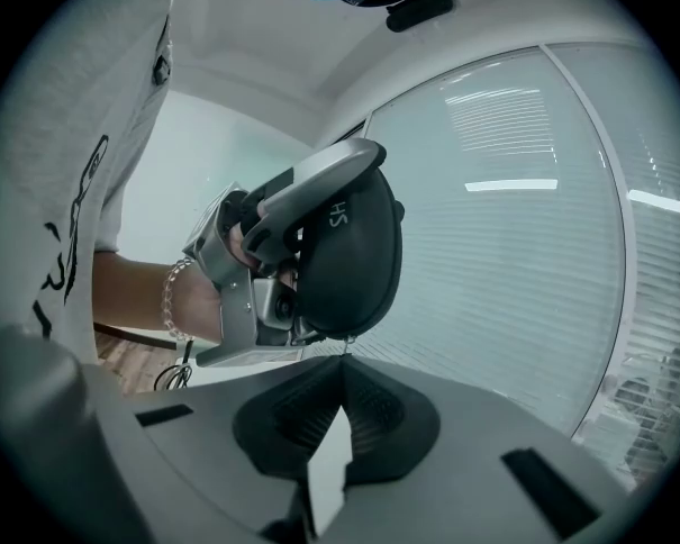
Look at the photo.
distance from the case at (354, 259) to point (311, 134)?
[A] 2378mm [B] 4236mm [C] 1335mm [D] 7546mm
[A] 2378mm
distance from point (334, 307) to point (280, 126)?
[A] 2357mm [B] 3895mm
[A] 2357mm
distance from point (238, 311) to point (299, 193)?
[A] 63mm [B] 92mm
[B] 92mm
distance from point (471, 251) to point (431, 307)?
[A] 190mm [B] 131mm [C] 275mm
[A] 190mm
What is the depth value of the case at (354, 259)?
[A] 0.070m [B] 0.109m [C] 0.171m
[B] 0.109m
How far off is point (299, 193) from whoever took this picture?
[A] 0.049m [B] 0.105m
[B] 0.105m
